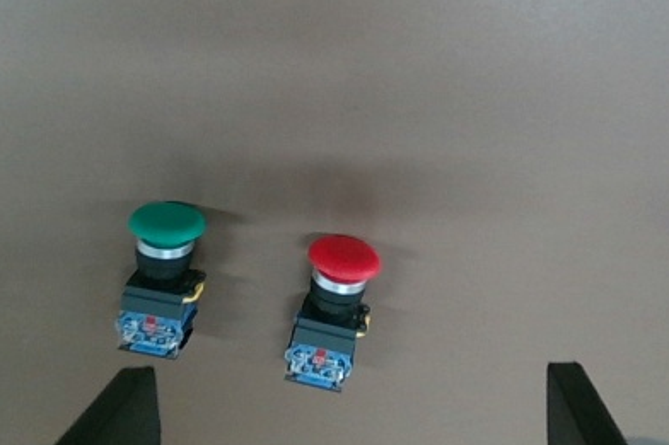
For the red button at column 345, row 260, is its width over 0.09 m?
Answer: nope
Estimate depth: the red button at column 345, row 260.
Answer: 34.6 cm
